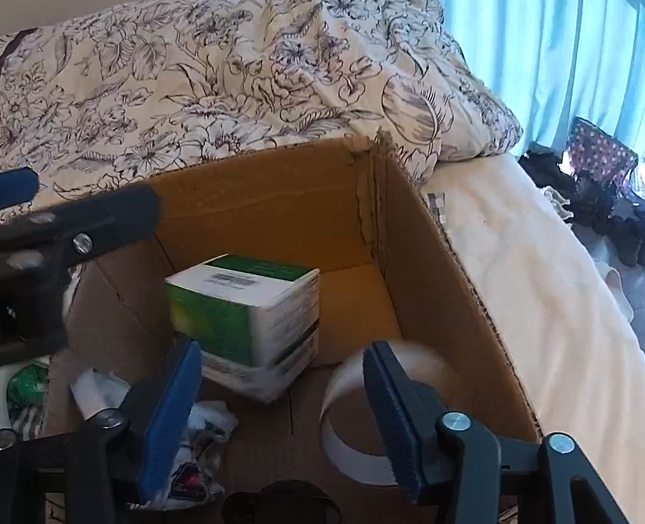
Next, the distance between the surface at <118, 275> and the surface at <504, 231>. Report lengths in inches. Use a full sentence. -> The estimated distance from the surface at <504, 231> to the surface at <118, 275> is 15.9 inches.
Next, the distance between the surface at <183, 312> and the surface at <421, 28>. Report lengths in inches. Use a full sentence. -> The estimated distance from the surface at <421, 28> to the surface at <183, 312> is 23.4 inches.
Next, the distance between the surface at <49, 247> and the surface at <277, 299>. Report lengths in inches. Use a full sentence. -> The estimated distance from the surface at <277, 299> to the surface at <49, 247> is 7.0 inches.
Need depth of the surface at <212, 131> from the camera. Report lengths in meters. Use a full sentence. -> The camera is separated from the surface at <212, 131> by 0.461 meters.
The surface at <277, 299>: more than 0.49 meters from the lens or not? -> No
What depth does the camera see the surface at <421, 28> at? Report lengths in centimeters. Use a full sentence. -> Seen from the camera, the surface at <421, 28> lies at a depth of 55.1 centimeters.
